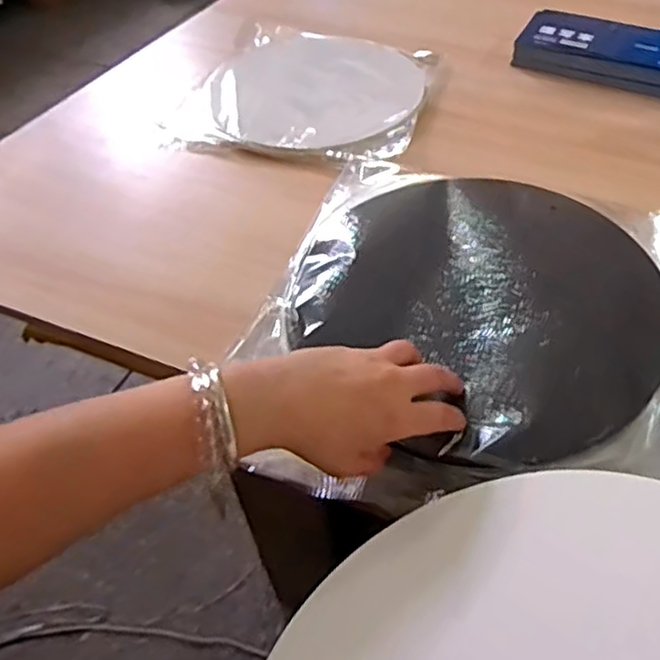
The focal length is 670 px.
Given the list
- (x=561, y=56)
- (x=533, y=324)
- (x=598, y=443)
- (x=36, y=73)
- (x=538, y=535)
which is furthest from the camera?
(x=36, y=73)

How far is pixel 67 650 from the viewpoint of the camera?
1261 millimetres

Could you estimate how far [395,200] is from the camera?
61.5 centimetres

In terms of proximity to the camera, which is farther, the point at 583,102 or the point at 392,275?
the point at 583,102

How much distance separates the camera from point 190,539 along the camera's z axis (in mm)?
1354

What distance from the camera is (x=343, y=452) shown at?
411mm

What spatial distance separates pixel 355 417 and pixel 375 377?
0.087 ft

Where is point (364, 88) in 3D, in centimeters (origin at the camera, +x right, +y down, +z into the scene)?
(4.7, -33.5, 89.7)

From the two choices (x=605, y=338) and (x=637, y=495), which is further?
(x=605, y=338)

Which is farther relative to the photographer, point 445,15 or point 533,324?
point 445,15

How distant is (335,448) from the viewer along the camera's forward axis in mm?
408

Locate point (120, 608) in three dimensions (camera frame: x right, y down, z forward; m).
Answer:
(-0.348, 0.470, 1.329)

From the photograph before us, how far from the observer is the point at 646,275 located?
537 mm

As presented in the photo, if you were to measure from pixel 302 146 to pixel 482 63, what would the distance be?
0.33 m

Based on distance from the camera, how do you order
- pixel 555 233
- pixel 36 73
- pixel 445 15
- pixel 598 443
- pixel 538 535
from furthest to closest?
1. pixel 36 73
2. pixel 445 15
3. pixel 555 233
4. pixel 598 443
5. pixel 538 535

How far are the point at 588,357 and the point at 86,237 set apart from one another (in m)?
0.57

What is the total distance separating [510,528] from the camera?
0.40 metres

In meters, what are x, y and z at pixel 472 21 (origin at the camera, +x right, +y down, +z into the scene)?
(0.241, -0.525, 1.059)

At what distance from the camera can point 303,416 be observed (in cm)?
39.5

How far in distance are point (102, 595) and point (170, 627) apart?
5.94 inches

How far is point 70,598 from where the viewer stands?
1.32m

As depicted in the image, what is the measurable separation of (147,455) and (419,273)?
0.874 ft

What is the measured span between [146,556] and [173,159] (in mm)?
793
